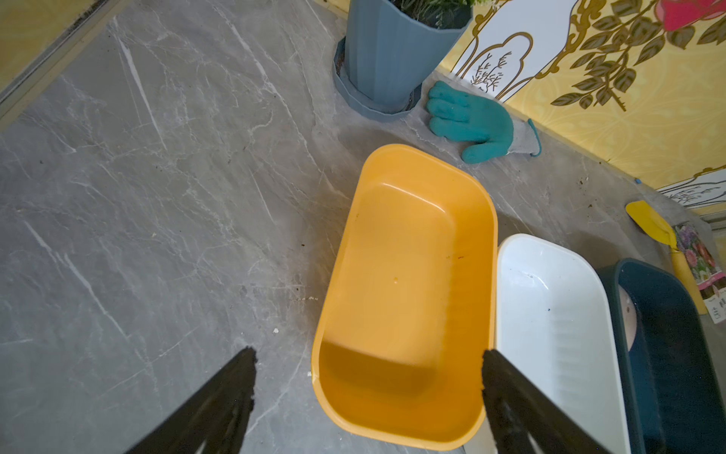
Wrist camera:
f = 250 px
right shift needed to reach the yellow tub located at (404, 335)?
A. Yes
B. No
A

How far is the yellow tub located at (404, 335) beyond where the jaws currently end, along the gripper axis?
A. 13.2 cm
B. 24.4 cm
A

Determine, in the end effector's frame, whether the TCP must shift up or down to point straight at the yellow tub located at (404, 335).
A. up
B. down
B

